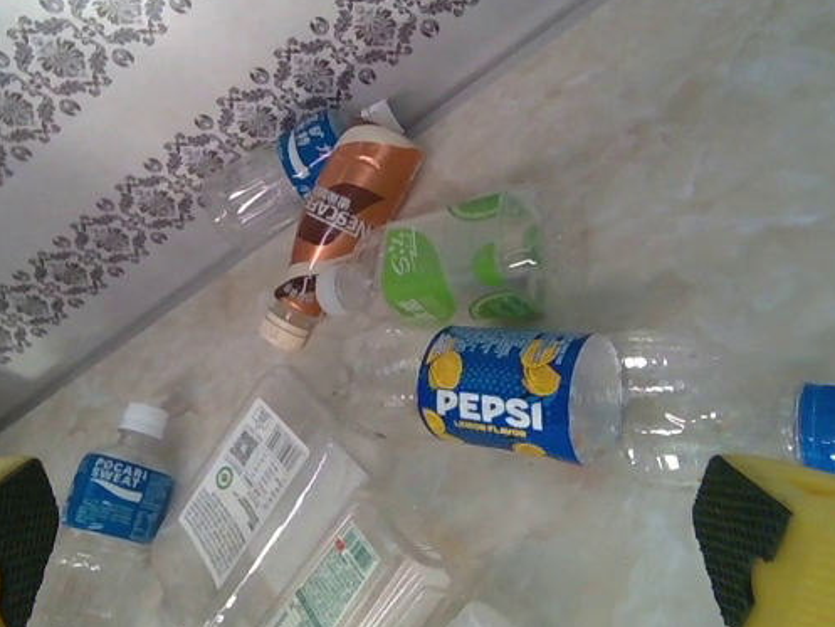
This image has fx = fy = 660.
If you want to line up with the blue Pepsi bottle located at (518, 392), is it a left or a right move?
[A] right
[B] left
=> A
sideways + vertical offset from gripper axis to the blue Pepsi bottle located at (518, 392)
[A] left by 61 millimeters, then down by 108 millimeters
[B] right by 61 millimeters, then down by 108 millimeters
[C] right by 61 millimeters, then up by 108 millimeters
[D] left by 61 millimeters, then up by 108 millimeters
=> B
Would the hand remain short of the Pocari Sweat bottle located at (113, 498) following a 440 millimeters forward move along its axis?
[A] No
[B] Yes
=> A
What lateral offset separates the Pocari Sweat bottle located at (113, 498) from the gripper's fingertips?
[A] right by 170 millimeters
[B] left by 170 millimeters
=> B
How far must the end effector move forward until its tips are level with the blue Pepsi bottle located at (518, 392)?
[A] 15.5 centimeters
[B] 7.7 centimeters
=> A
